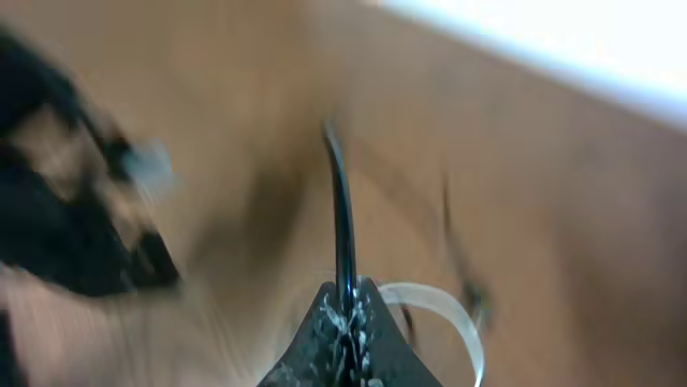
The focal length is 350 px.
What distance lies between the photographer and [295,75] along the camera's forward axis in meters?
0.539

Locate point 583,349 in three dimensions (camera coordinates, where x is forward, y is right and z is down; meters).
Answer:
(0.282, 0.199, 0.129)

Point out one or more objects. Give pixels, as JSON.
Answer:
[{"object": "thin black cable", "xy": [341, 210]}, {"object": "white cable", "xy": [451, 307]}]

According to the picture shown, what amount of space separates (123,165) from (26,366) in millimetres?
306

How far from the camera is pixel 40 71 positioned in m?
0.206

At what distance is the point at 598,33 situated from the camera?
0.380 m

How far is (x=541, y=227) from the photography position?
33.9 centimetres

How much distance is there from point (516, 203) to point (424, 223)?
0.313 feet

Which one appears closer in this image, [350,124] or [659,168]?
[659,168]

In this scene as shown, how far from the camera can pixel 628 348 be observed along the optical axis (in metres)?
0.276

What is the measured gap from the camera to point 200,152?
0.504m

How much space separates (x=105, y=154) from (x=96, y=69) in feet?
1.824

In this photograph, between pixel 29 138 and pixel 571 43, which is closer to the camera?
pixel 29 138

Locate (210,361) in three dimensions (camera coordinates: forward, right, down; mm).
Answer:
(348, -130, 171)

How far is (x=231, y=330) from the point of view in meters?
0.359

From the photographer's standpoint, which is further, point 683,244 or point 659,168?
point 659,168

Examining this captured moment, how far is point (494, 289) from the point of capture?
32.1cm

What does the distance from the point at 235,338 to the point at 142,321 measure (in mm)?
120
